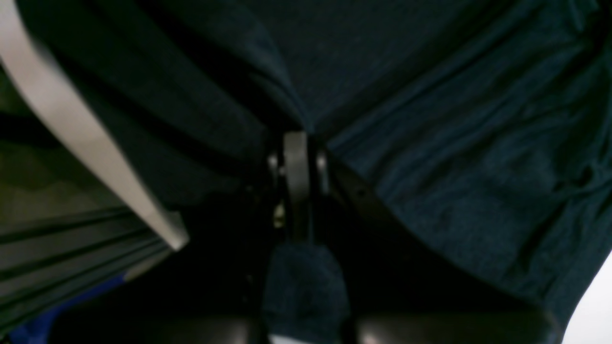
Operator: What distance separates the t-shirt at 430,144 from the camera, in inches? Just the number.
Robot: 5.9
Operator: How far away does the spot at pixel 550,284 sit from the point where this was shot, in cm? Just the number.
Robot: 14.8
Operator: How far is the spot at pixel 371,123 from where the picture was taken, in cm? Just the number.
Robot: 15.6
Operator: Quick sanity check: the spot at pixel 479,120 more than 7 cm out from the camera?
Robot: Yes.
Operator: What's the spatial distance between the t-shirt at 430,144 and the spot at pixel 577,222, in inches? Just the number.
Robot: 3.9
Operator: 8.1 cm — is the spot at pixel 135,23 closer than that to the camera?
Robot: No.
